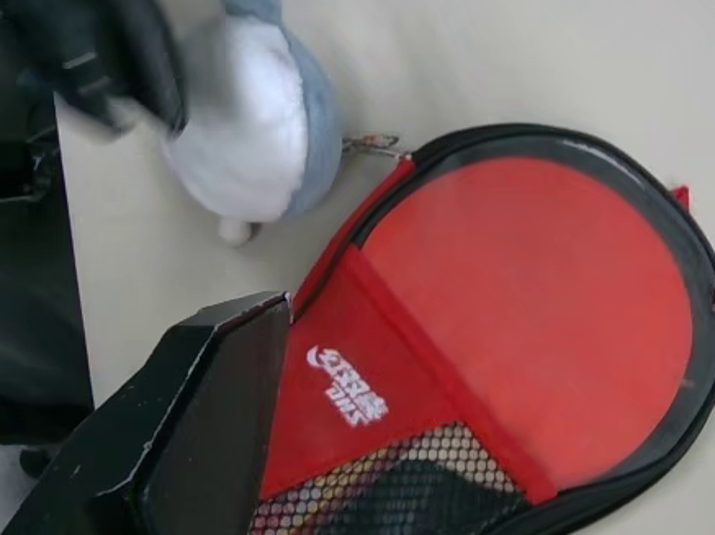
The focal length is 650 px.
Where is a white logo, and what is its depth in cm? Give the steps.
Pixel: (350, 380)
Opposite edges: (310, 350), (375, 422)
Apparent size = sqrt((375 - 310)^2 + (422 - 350)^2) = 97 px
Actual size ≈ 3.7 cm
Depth = focal length * actual size / apparent size = 650 * 3.7 / 97 = 24.8 cm
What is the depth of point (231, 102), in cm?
23.5
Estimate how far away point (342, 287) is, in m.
0.268
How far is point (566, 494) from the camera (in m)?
0.255
